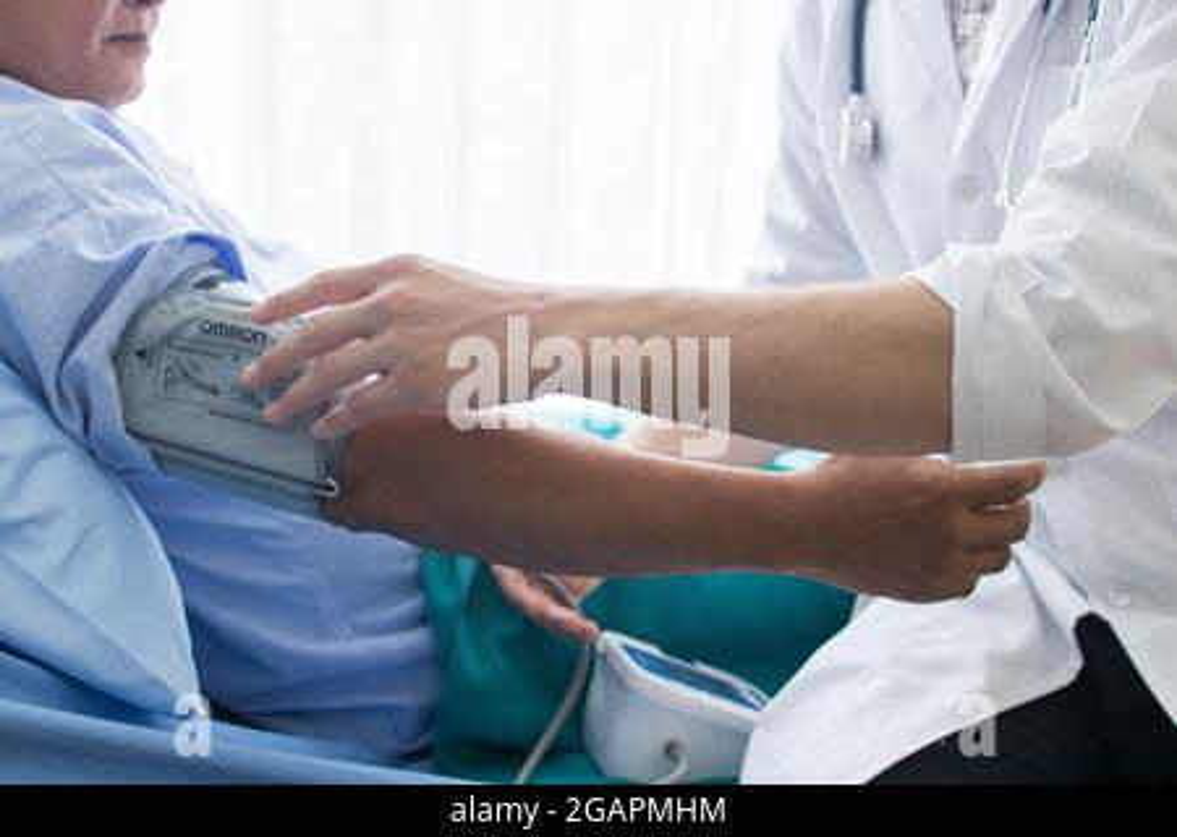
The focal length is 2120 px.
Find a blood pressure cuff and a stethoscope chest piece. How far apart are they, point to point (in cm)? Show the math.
Blood pressure cuff: at (213, 398), depth ≈ 111.0 cm
Stethoscope chest piece: at (859, 132), depth ≈ 133.5 cm
Offset across the image ≈ 40.4 cm
Depth offset = 133.5 − 111.0 = 22.5 cm
Total distance = √(offset across the image² + depth offset²) = √(40.4² + 22.5²) = 46.2 cm
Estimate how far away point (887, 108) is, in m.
1.337
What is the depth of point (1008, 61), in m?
1.204
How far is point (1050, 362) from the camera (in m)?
0.993
